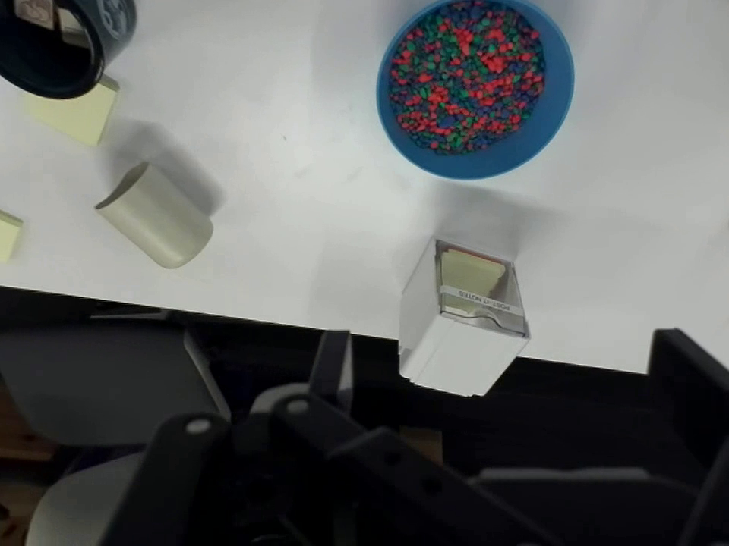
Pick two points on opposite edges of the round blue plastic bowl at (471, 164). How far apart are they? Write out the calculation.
Real size ~ 17.8 cm
Opposite edges: (377, 90), (572, 90)
Size in the image = 572 - 377 = 195 px
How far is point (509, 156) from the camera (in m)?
0.559
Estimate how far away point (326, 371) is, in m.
0.134
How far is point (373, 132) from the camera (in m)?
0.596
